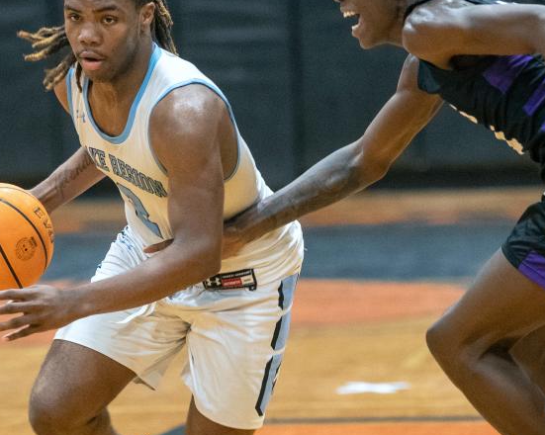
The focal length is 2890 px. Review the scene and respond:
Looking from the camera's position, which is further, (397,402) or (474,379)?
(397,402)

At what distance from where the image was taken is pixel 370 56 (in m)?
27.7

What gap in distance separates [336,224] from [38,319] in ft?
61.4

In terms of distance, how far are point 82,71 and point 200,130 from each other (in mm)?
707

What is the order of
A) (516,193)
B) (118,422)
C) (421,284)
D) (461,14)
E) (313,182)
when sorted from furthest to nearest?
(516,193) > (421,284) > (118,422) > (313,182) > (461,14)

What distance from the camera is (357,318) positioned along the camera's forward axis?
16537mm

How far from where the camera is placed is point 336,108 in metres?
27.8

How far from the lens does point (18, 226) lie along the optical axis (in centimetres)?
751

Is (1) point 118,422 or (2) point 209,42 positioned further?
(2) point 209,42

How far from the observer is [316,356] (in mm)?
14688

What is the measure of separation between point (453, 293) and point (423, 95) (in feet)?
31.8

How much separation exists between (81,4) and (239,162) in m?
0.80

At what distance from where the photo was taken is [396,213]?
86.7ft

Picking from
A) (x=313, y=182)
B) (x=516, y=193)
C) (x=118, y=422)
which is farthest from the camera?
(x=516, y=193)

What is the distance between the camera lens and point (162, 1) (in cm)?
819

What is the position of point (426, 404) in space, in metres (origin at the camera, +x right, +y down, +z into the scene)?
(0.66, 0.81, 12.41)

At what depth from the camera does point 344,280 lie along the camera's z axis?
19242 millimetres

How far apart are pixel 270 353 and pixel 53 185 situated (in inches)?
37.2

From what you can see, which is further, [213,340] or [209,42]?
[209,42]

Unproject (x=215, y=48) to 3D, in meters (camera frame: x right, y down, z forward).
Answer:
(-0.55, -1.62, 27.85)

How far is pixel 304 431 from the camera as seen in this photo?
11.7m

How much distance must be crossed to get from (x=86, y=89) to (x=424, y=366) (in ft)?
20.7

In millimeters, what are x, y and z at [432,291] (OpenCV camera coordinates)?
(998, 459, 17999)
